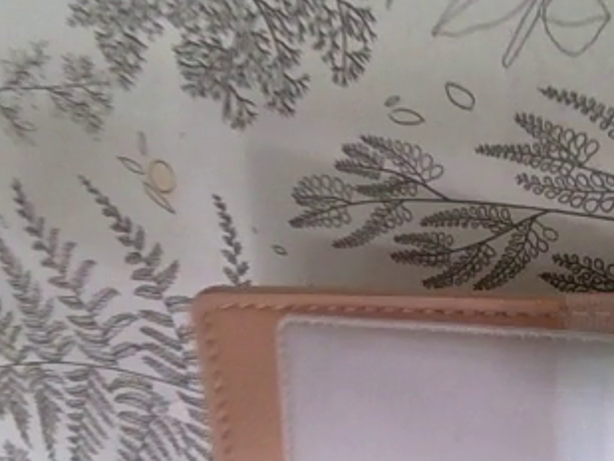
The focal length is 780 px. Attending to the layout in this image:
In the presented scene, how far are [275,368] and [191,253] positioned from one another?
0.175 feet

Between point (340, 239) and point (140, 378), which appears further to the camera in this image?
point (140, 378)

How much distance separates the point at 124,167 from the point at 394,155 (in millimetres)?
70

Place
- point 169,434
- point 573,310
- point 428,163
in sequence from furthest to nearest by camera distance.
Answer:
point 169,434, point 428,163, point 573,310

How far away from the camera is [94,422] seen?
21.0 cm

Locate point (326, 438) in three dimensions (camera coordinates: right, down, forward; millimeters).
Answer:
(3, 33, 124)

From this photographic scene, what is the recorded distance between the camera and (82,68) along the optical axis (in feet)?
0.57

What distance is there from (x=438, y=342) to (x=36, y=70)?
123 millimetres

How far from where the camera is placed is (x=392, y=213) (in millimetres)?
136

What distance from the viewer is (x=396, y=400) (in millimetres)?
118

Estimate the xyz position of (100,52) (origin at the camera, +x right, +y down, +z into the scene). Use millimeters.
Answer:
(-46, -39, 170)

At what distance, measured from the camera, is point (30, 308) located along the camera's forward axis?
214 mm

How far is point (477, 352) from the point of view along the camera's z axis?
112 millimetres

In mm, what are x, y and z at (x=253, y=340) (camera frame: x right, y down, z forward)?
(-9, 17, 123)

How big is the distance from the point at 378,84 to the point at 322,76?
0.037 feet

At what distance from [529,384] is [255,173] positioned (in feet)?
0.22

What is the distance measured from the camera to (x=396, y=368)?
0.12m

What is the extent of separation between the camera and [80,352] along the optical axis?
0.673 feet

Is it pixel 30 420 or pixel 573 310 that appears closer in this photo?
pixel 573 310

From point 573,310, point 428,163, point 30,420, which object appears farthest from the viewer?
point 30,420

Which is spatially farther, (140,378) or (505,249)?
(140,378)

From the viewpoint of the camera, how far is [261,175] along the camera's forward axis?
0.497ft

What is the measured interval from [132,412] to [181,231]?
0.06 metres
